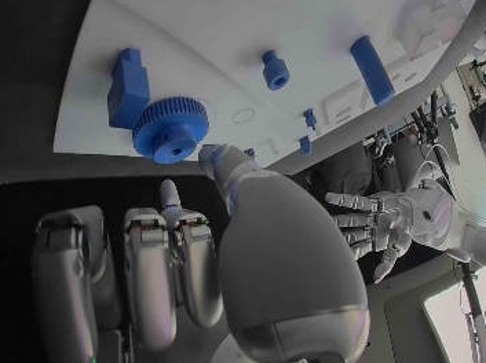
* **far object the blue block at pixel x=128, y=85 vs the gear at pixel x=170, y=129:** gear
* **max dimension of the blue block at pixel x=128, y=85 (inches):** 1.2
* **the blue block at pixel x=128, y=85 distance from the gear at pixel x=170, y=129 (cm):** 5.7
